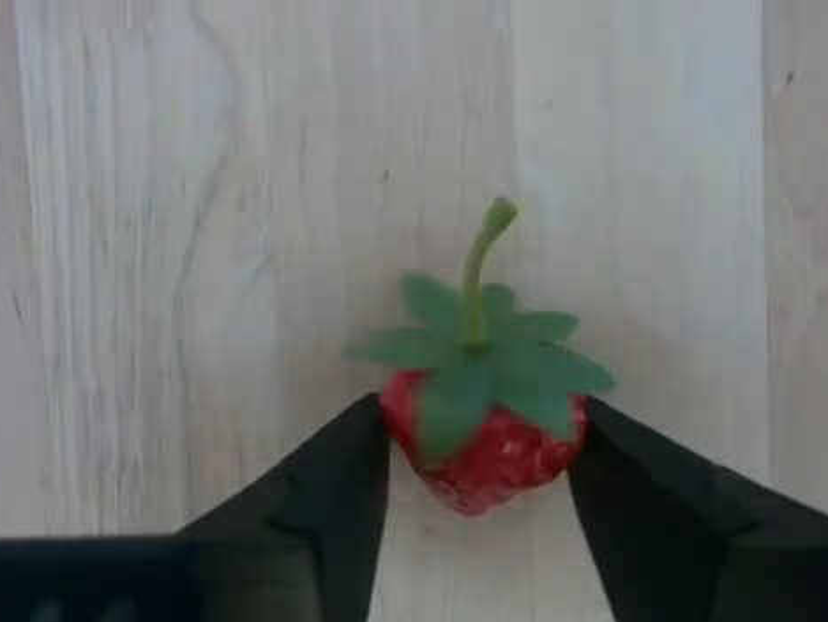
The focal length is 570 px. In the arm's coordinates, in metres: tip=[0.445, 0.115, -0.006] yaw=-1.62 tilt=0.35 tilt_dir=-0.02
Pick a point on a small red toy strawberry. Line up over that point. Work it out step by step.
Small red toy strawberry: at (482, 433)
Where the gripper would land: (482, 423)
Offset right in the picture ≈ -0.001 m
Offset up in the picture ≈ 0.002 m
Picture right, in the arm's axes = (cos(yaw), sin(yaw)) = (cos(-1.62), sin(-1.62)) = (-0.049, -0.999)
Picture up, in the arm's axes = (-sin(yaw), cos(yaw)) = (0.999, -0.049)
Move = offset right · picture right + offset up · picture up = -0.001 · (-0.049, -0.999) + 0.002 · (0.999, -0.049) = (0.002, 0.001) m
Goal = tip + move = (0.445, 0.115) + (0.002, 0.001) = (0.447, 0.116) m
Distance to move = √(0.002² + 0.001²) = 0.002 m
Lined up before moving (within 0.02 m)? 0.002 < 0.02, so yes
